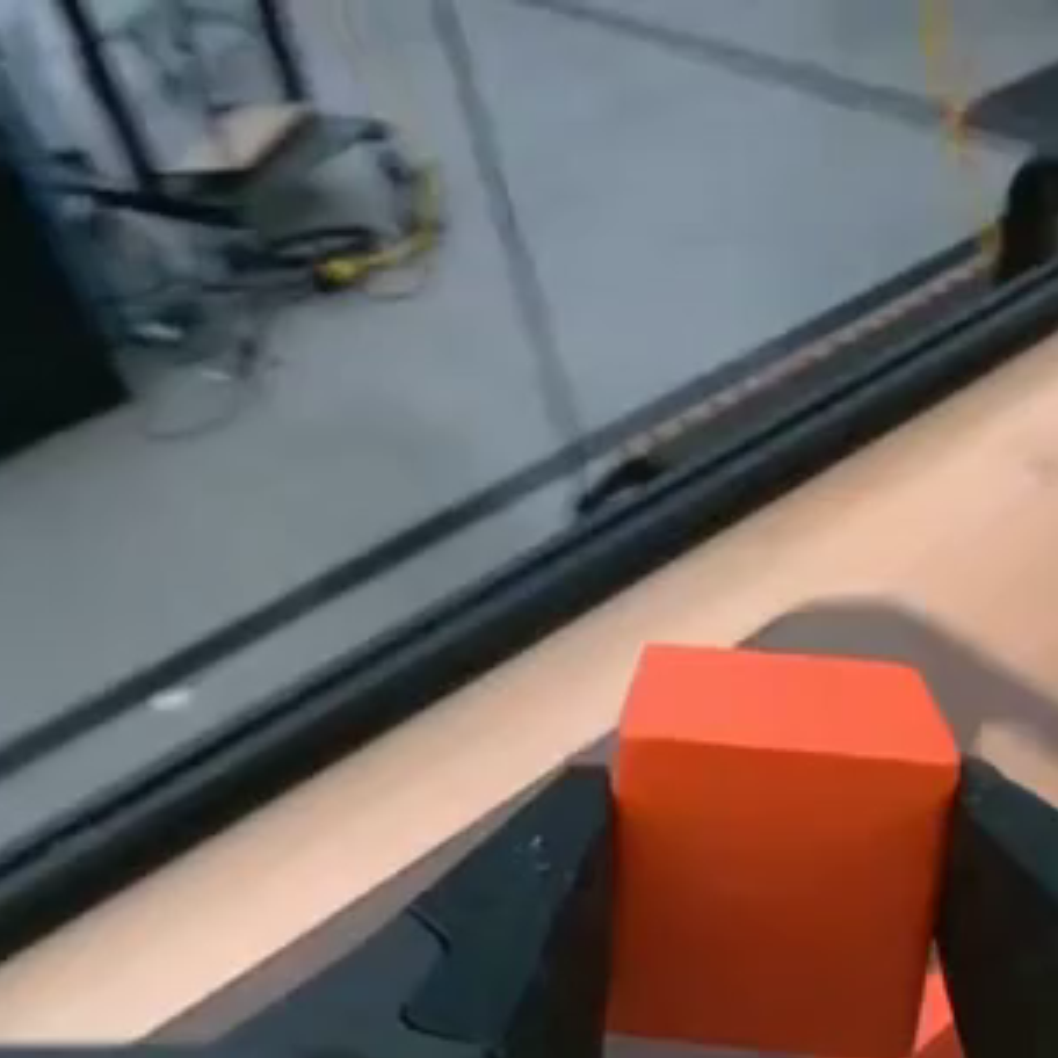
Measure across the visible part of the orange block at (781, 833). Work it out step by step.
Real size ≈ 3.8 cm
Endpoints: (765, 1051), (795, 658)
Apparent size = √((795 − 765)² + (1051 − 658)²) = 394 px
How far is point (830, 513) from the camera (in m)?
0.39
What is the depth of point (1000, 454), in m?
0.40
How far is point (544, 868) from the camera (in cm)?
8.2
